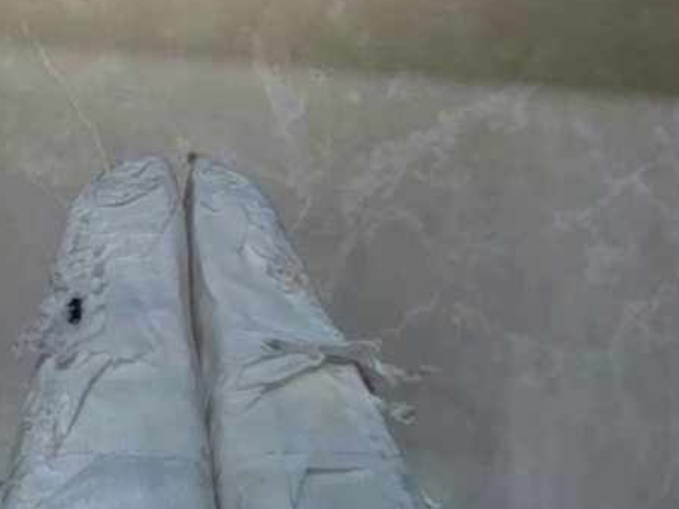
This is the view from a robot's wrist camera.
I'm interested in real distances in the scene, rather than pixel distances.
Could you work out the distance between point (x=408, y=352) and point (x=409, y=15)? Roughly is fine.

254 millimetres.

Could you work out the distance between point (x=416, y=350) and point (x=510, y=323)? Roughly is fine.

64 millimetres.

Could you work out the distance between point (x=546, y=24) and point (x=520, y=352)? Roughly is fine.

246 millimetres.

What distance is point (x=546, y=24) from the camera at? Roughly is fine.

767 millimetres.

What is the distance between the camera and point (x=416, y=350)? Roughly is fine.

673 millimetres.

Check whether the distance from the camera to point (x=644, y=85) is below 2000 millimetres.

Yes.

